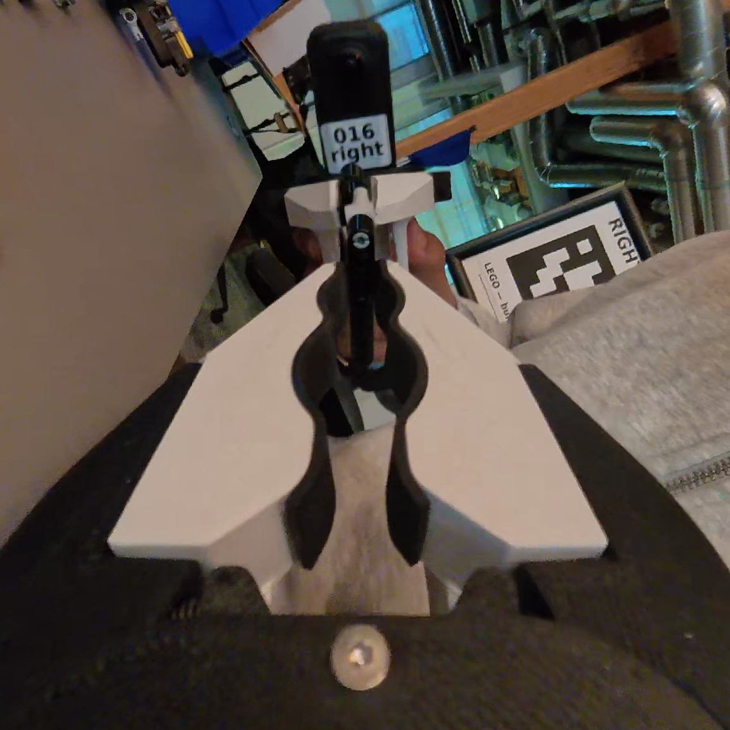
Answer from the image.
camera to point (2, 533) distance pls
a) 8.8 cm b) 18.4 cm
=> a) 8.8 cm
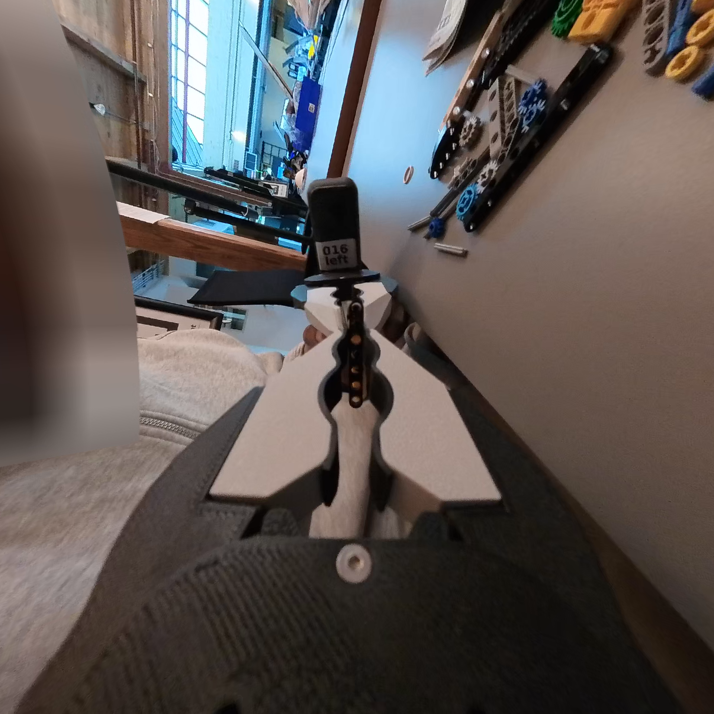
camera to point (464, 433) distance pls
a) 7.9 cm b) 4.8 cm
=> a) 7.9 cm
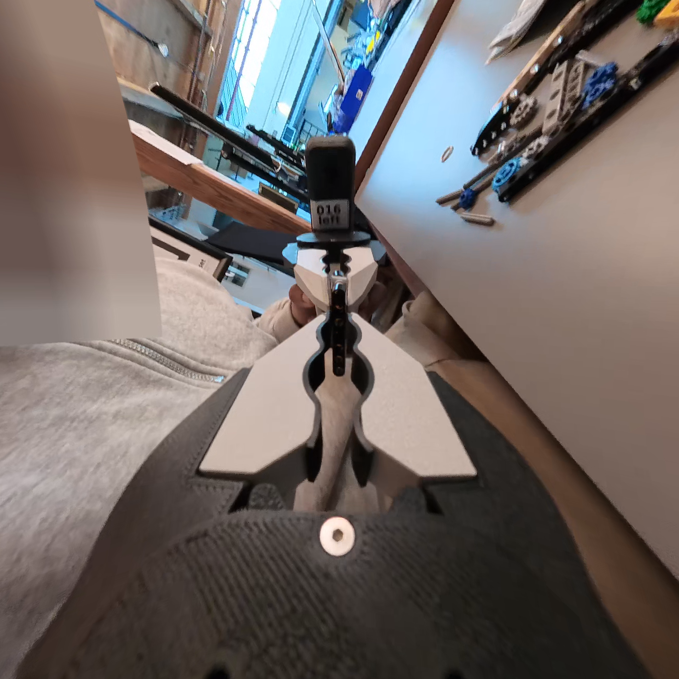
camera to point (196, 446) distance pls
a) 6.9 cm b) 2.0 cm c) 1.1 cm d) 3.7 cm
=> a) 6.9 cm
